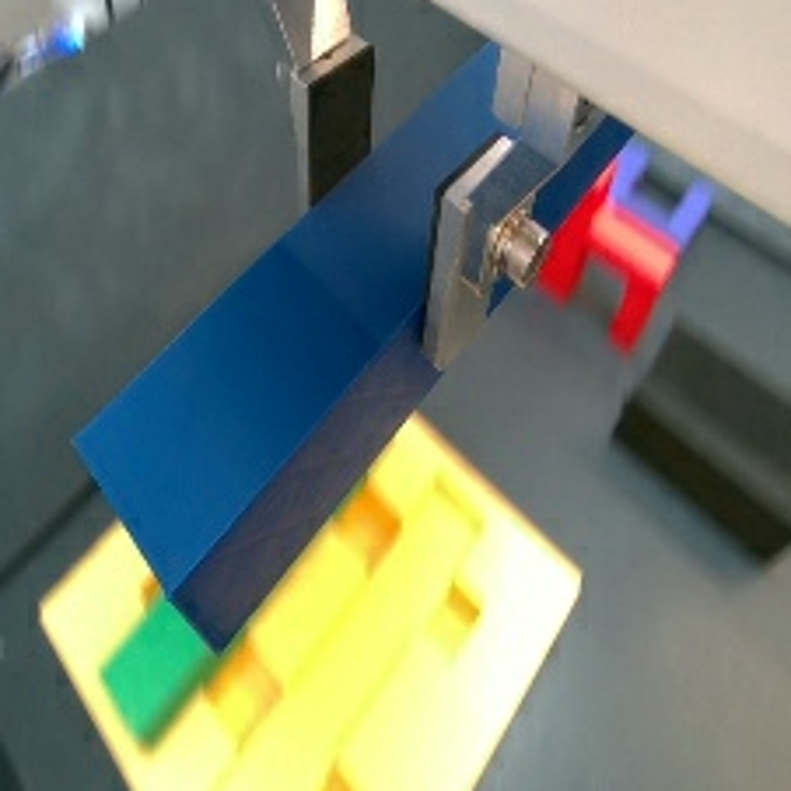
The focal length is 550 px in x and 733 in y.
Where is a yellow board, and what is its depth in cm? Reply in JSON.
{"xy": [386, 670], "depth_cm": 30.9}
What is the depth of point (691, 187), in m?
0.524
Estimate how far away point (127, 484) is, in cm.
12.2
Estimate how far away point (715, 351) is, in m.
0.414
